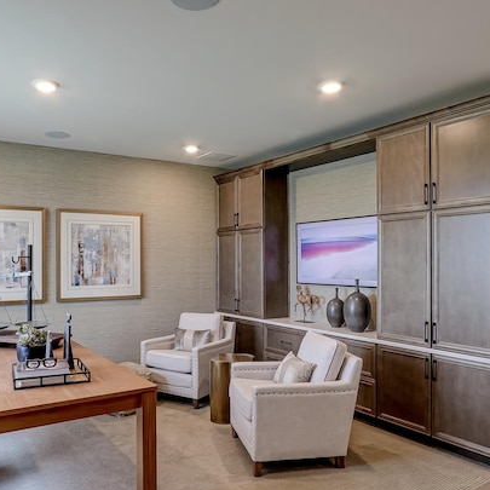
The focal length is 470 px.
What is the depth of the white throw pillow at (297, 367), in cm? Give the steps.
Opposite edges: (277, 368), (314, 368)
True size ≈ 27.1 cm
Size in pixels = 314 - 277 = 37 px
Depth = focal length · true size / size in pixels = 470 · 27.1 / 37 = 344.2 cm
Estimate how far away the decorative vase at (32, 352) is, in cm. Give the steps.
Opposite edges: (16, 351), (45, 353)
True size ≈ 17.7 cm
Size in pixels = √((45 - 16)² + (353 - 351)²) = 29 px
Depth = focal length · true size / size in pixels = 470 · 17.7 / 29 = 286.9 cm
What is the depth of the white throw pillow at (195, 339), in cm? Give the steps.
Opposite edges: (174, 339), (211, 341)
True size ≈ 38.4 cm
Size in pixels = √((211 - 174)² + (341 - 339)²) = 37 px
Depth = focal length · true size / size in pixels = 470 · 38.4 / 37 = 487.8 cm
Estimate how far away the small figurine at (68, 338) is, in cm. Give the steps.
Opposite edges: (67, 313), (69, 368)
True size ≈ 32.3 cm
Size in pixels = √((69 - 67)² + (368 - 313)²) = 55 px
Depth = focal length · true size / size in pixels = 470 · 32.3 / 55 = 276.0 cm
